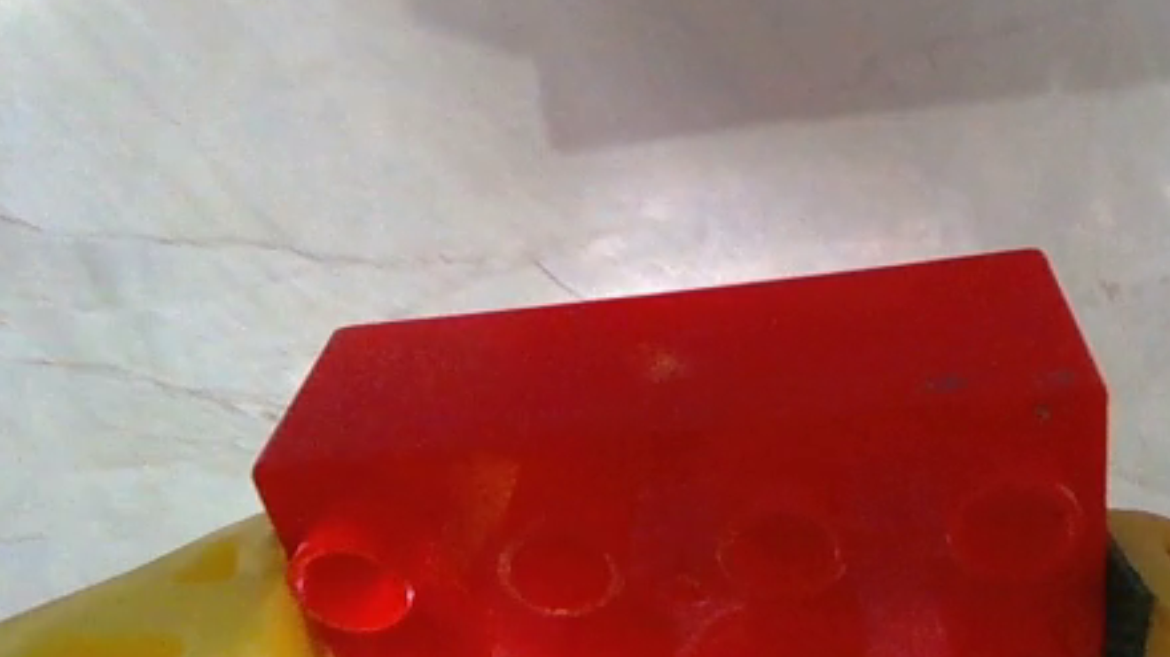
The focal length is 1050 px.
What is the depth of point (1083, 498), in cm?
7.5
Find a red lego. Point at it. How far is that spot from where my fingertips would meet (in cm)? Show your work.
Where the fingertips would meet: at (717, 578), depth ≈ 9.3 cm
Red lego: at (793, 501), depth ≈ 7.6 cm
Ahead = object depth - fingertip depth = 7.6 - 9.3 = -1.7 cm
Right of the fingertips ≈ 0.5 cm
Down from the fingertips ≈ -1.2 cm
Straight-line distance = sqrt(ahead^2 + right^2 + down^2) = sqrt((-1.7)^2 + 0.5^2 + (-1.2)^2) = 2.1 cm
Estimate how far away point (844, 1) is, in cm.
13.0
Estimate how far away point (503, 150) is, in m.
0.14
